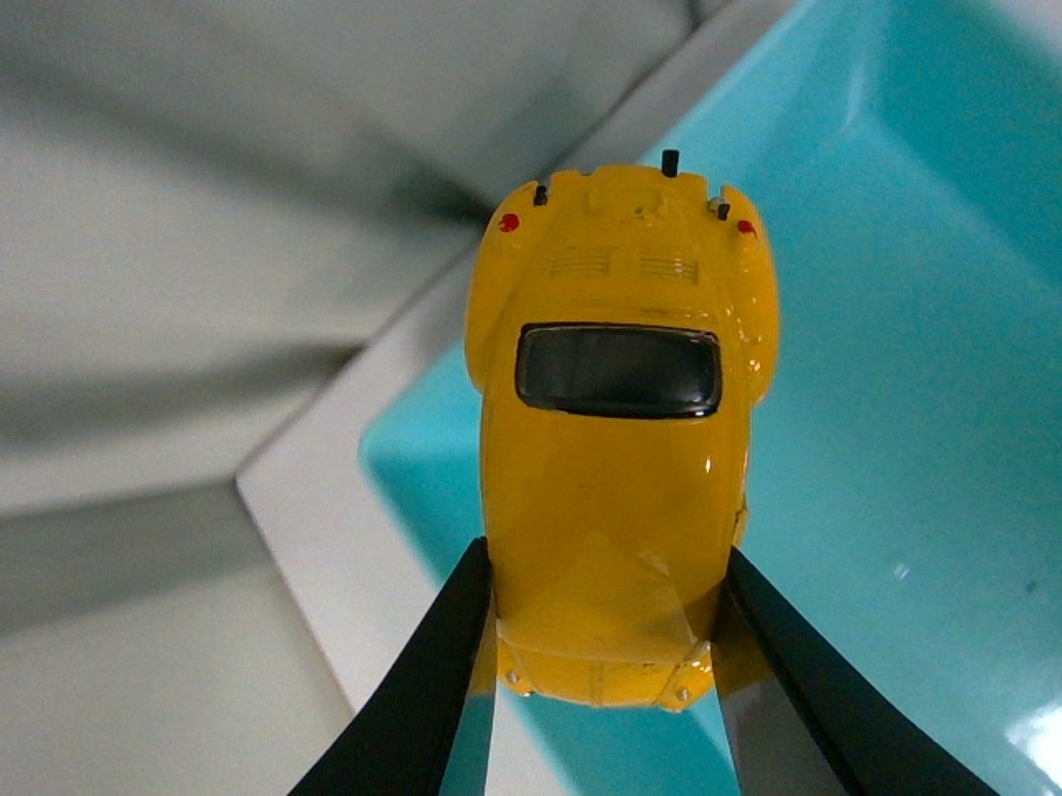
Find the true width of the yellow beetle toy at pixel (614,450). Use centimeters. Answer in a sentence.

The physical width of the yellow beetle toy at pixel (614,450) comes out to 3.6 centimeters.

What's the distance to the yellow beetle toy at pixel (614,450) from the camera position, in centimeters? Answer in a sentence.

Seen from the camera, the yellow beetle toy at pixel (614,450) lies at a depth of 8.6 centimeters.

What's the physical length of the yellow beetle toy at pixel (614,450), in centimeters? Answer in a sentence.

Lengthwise, the yellow beetle toy at pixel (614,450) comes in at around 7.9 centimeters.

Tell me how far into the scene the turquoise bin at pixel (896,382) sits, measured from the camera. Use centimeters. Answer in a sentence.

From the lens, the turquoise bin at pixel (896,382) is about 26.3 centimeters away.

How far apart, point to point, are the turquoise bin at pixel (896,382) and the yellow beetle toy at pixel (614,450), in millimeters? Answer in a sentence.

As the crow flies, the turquoise bin at pixel (896,382) to the yellow beetle toy at pixel (614,450) is 224 millimeters.

